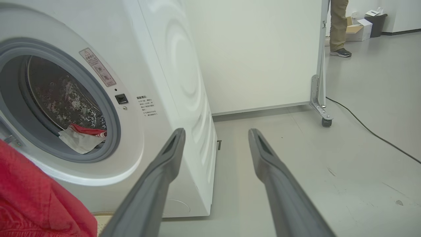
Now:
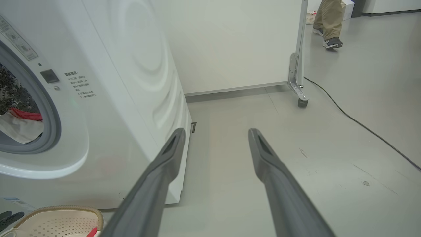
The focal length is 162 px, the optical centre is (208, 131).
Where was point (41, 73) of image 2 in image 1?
[115, 96]
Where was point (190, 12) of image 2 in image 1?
[219, 43]
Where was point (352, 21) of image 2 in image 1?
[371, 41]
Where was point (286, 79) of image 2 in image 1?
[308, 99]
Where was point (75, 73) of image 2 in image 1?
[144, 96]
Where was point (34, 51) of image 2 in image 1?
[113, 79]
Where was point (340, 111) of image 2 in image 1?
[366, 129]
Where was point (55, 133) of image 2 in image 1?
[114, 145]
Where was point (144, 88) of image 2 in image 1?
[186, 108]
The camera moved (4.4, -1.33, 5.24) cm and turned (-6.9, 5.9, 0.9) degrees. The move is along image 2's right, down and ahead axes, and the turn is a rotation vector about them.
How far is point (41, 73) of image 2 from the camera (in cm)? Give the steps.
In image 1: (115, 96)
Lens distortion: too large to triangulate
Depth: about 25.6 cm
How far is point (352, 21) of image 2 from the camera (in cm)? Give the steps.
In image 1: (371, 41)
Lens distortion: too large to triangulate
Depth: about 206.0 cm
